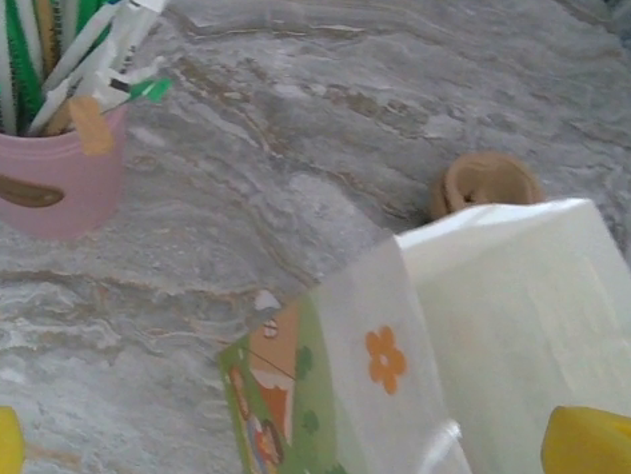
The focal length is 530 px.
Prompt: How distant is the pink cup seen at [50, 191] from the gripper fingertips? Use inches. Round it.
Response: 11 inches.

